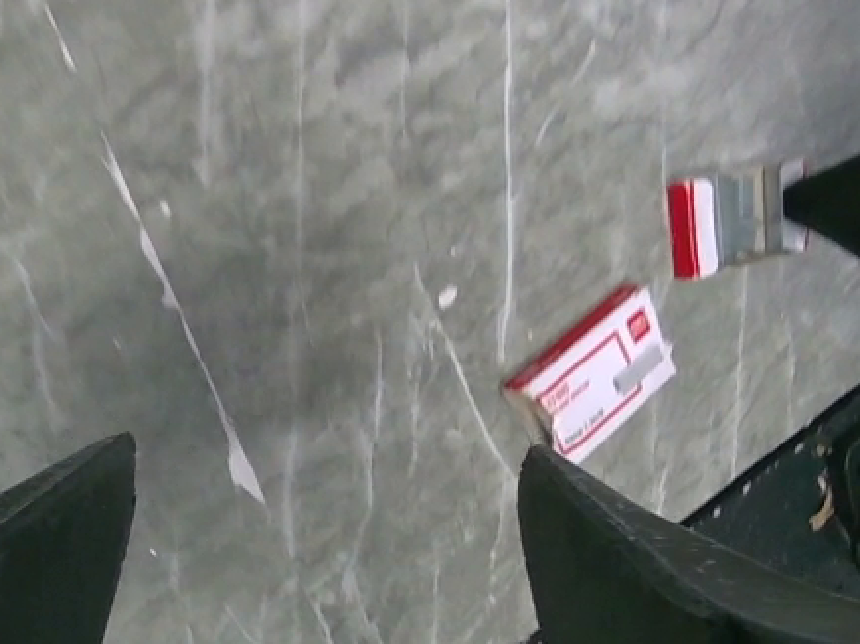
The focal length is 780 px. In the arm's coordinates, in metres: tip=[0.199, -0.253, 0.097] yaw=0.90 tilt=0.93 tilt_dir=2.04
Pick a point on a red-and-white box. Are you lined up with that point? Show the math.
Red-and-white box: at (609, 364)
Spot straight below the gripper: (195, 407)
Gap right in the image ≈ 0.149 m
Gap up in the image ≈ 0.010 m
Image right, in the arm's axes = (cos(yaw), sin(yaw)) = (cos(0.90), sin(0.90)) = (0.622, 0.783)
Image up, in the arm's axes = (-sin(yaw), cos(yaw)) = (-0.783, 0.622)
Move = gap right * image right + gap up * image up = 0.149 * (0.622, 0.783) + 0.010 * (-0.783, 0.622) = (0.085, 0.123) m
Goal = tip + move = (0.199, -0.253) + (0.085, 0.123) = (0.284, -0.130) m
Distance to move = sqrt(0.085^2 + 0.123^2) = 0.150 m
Lined up (within 0.02 m)? 0.150 >= 0.02, so no
